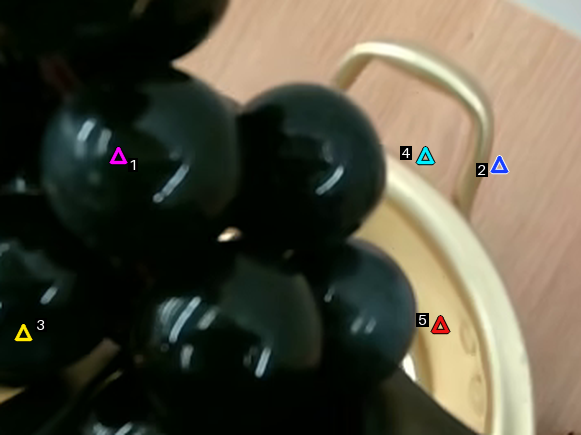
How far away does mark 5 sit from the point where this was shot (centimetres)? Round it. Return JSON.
{"value_cm": 17}
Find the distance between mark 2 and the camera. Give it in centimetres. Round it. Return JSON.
{"value_cm": 26}
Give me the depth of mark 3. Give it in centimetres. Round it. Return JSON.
{"value_cm": 8}
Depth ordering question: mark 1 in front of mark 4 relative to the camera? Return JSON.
{"value": true}
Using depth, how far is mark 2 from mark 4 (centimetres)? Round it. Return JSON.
{"value_cm": 3}
